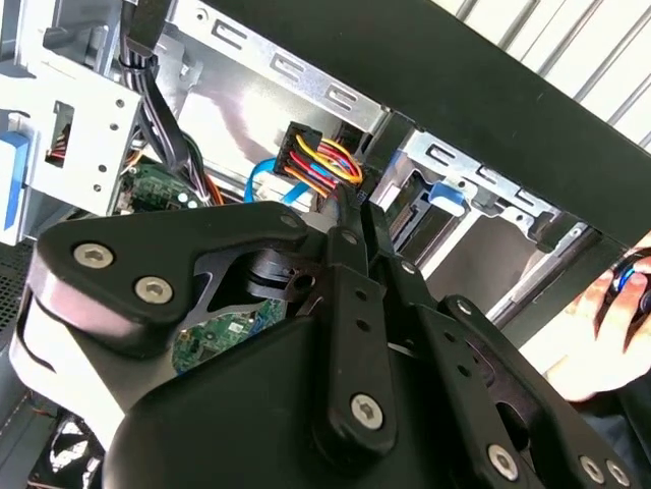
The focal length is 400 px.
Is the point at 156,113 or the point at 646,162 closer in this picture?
the point at 646,162

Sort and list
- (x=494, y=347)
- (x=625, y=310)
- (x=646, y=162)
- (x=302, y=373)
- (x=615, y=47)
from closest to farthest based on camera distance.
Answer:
(x=302, y=373) < (x=494, y=347) < (x=646, y=162) < (x=615, y=47) < (x=625, y=310)

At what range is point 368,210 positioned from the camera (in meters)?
0.164

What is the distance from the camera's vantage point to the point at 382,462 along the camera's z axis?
0.066m

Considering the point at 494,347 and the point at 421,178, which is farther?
the point at 421,178

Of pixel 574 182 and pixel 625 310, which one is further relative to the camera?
pixel 625 310

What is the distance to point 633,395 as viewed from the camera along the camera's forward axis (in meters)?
0.532

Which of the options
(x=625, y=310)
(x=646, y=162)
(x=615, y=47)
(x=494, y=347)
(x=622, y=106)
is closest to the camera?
(x=494, y=347)

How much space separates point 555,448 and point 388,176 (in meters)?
0.151

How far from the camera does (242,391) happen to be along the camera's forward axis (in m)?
0.067

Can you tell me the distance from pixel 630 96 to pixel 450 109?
275 mm

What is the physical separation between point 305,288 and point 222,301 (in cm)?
2.4

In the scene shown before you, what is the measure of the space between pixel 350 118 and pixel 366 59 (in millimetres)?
22

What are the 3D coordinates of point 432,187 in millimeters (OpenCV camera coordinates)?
(51, -25, 191)

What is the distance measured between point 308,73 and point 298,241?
66 millimetres

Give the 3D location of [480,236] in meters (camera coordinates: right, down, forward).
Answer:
(0.108, -0.003, 0.278)

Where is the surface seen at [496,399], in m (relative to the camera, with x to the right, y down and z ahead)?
(0.046, 0.042, 0.106)

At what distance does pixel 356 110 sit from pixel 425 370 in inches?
3.95

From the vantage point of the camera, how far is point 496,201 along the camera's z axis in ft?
0.630

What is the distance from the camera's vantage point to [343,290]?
0.094 m

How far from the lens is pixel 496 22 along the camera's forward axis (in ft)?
0.961

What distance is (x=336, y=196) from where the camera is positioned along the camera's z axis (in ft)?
0.530

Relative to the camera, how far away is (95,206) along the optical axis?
0.583ft
